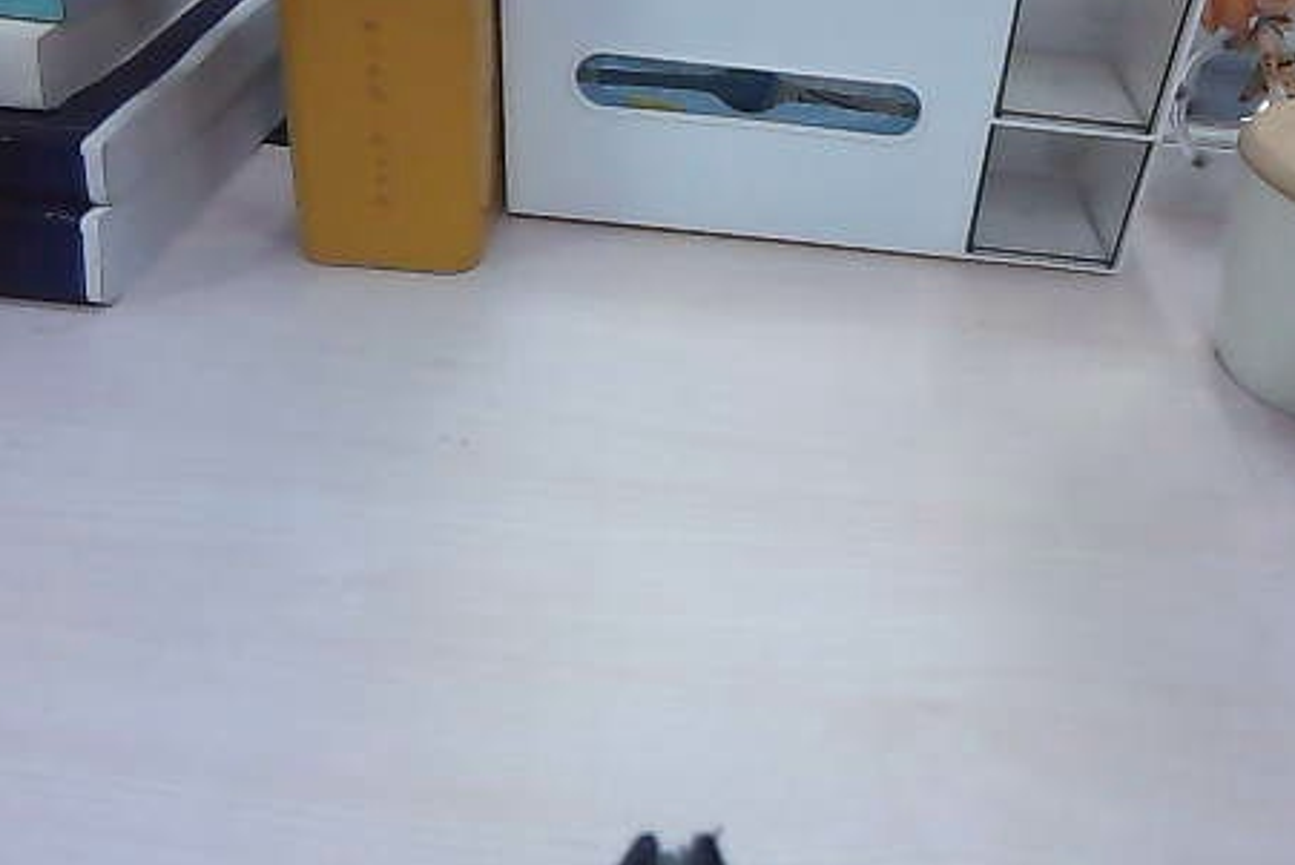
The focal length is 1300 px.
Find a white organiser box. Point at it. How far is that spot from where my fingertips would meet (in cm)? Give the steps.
Where the fingertips would meet: at (672, 843), depth ~ 9.6 cm
White organiser box: at (971, 35), depth ~ 44.2 cm
Forward = object depth - fingertip depth = 44.2 - 9.6 = 34.6 cm
Right of the fingertips ~ 6.9 cm
Down from the fingertips ~ -13.8 cm
Straight-line distance = sqrt(forward**2 + right**2 + down**2) = sqrt(34.6**2 + 6.9**2 + (-13.8)**2) = 37.9 cm
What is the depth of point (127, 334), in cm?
39.3
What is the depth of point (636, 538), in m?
0.338
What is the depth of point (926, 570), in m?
0.341
